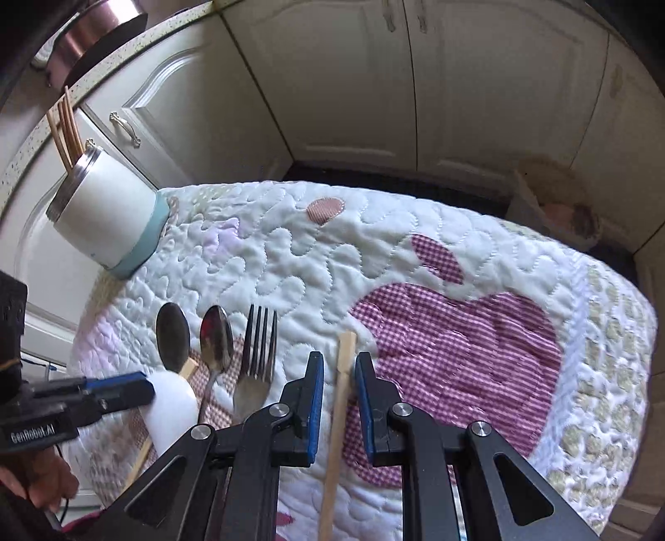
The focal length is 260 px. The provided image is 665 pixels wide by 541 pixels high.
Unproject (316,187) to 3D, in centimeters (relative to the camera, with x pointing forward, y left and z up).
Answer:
(18.0, 1.3, 8.0)

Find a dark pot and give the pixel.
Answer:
(96, 29)

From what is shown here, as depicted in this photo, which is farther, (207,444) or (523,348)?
(523,348)

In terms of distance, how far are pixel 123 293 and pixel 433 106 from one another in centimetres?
72.2

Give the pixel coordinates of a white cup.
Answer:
[108, 217]

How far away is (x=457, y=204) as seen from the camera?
71.3 centimetres

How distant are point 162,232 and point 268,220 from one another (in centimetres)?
14.2

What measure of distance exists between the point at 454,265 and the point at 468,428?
0.295ft

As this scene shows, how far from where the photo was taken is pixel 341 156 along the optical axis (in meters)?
0.79

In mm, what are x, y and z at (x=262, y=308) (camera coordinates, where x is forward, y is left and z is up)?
(154, 44, -8)

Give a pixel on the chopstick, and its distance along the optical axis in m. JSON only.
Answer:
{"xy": [344, 374], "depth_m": 0.128}

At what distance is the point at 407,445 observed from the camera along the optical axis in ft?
0.21

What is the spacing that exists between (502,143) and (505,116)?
88mm

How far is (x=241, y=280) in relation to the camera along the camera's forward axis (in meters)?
0.17

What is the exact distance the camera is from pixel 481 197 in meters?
0.70

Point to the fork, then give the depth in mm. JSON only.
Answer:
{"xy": [258, 354], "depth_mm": 143}

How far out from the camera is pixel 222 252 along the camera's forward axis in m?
0.18

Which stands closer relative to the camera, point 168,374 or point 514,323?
point 514,323

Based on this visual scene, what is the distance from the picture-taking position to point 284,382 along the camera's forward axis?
0.14 metres

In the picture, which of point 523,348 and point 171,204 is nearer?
point 523,348

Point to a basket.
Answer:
(557, 199)

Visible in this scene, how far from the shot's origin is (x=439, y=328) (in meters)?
0.12
